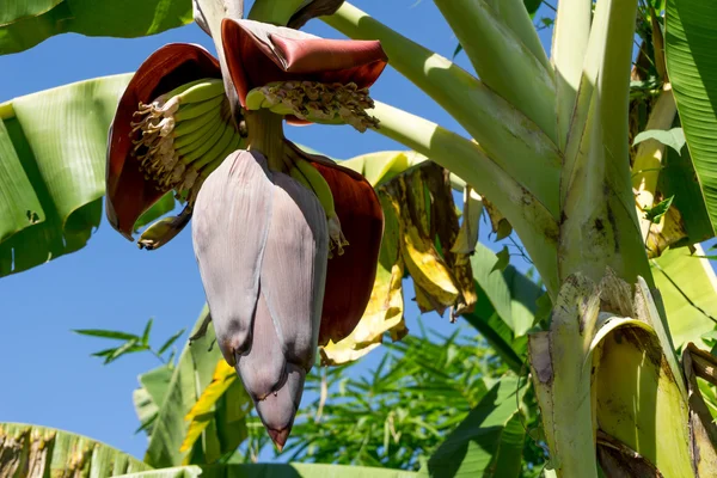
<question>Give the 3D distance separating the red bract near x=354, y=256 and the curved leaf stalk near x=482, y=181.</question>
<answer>The Euclidean distance from the red bract near x=354, y=256 to the curved leaf stalk near x=482, y=181 measures 219 millimeters.</answer>
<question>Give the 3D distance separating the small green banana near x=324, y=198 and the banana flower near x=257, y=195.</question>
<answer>The Euclidean distance from the small green banana near x=324, y=198 to the banana flower near x=257, y=195 measures 139 millimeters.</answer>
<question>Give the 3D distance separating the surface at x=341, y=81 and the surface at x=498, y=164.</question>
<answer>The Euclidean distance from the surface at x=341, y=81 to the surface at x=498, y=164 measures 317 millimeters.</answer>
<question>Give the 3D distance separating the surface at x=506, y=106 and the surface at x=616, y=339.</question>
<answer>The Euclidean distance from the surface at x=506, y=106 to the surface at x=616, y=339 measures 274 millimeters.</answer>
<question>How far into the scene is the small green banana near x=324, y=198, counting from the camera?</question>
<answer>The small green banana near x=324, y=198 sits 1159 millimeters from the camera.</answer>
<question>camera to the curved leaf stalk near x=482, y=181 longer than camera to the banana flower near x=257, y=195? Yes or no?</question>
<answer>Yes</answer>
